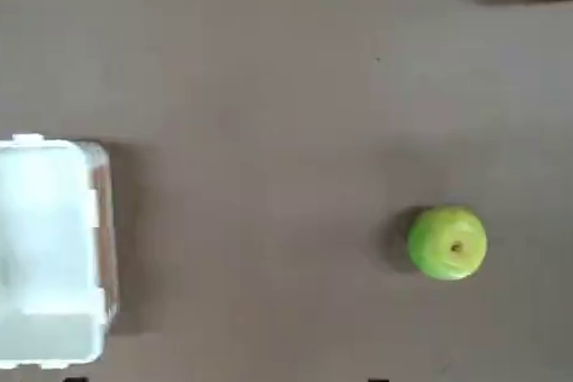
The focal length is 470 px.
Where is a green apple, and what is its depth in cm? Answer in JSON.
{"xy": [445, 238], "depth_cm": 49.6}
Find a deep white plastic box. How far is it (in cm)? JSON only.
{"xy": [16, 212], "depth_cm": 52.6}
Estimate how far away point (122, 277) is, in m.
0.55
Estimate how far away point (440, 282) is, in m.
0.57
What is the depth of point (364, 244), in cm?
55.6
